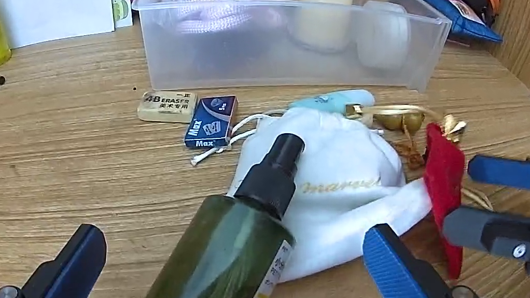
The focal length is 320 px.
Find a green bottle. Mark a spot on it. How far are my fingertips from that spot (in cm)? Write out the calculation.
Where the fingertips would meet: pixel (235, 220), depth: about 13.1 cm
Green bottle: pixel (220, 269), depth: about 9.9 cm
Ahead = object depth - fingertip depth = 9.9 - 13.1 = -3.2 cm
Right of the fingertips: about -0.5 cm
Down from the fingertips: about 0.9 cm
Straight-line distance = sqrt(ahead^2 + right^2 + down^2) = sqrt((-3.2)^2 + (-0.5)^2 + 0.9^2) = 3.4 cm
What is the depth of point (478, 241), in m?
0.103
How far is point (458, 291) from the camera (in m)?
0.063
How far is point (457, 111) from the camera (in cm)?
25.5
